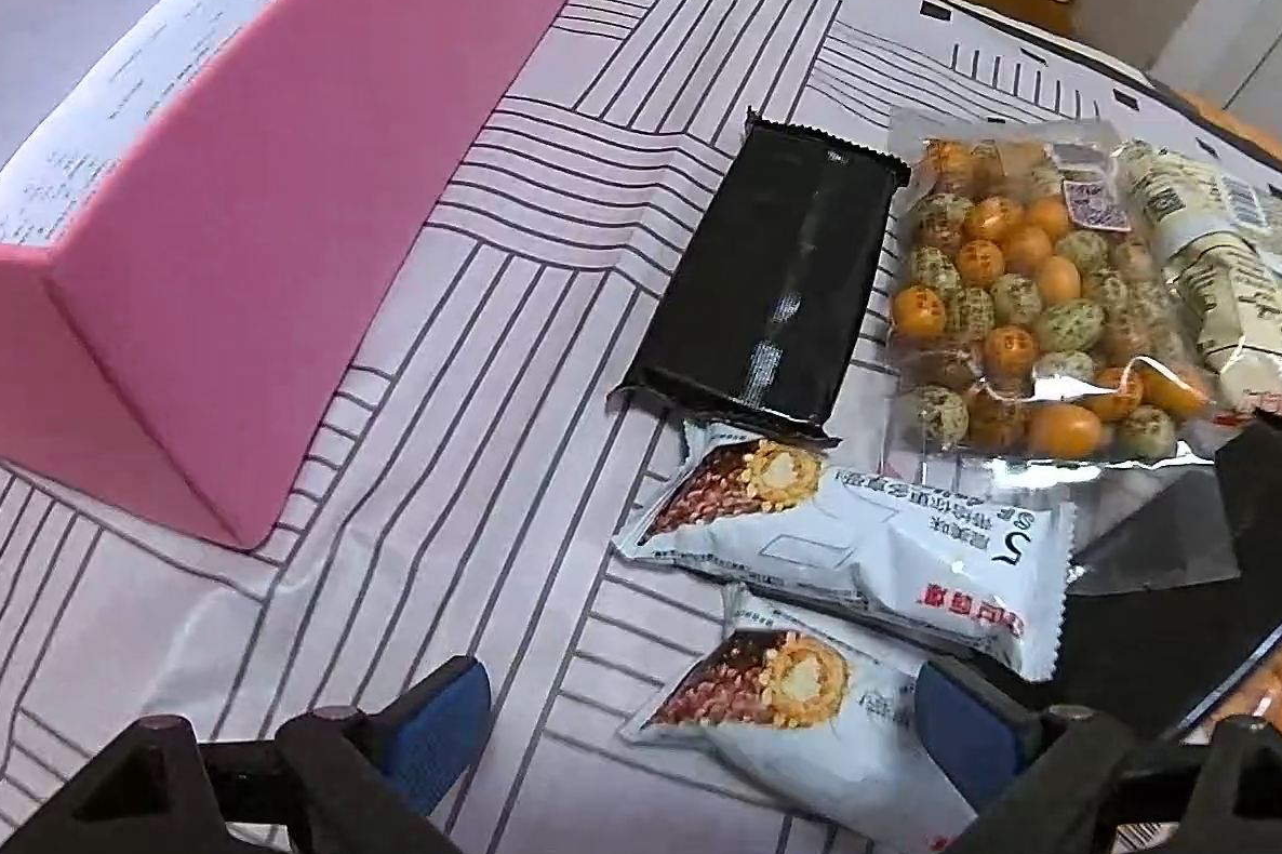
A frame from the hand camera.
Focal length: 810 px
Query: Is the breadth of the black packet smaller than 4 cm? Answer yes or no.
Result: no
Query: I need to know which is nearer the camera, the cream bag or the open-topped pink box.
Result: the open-topped pink box
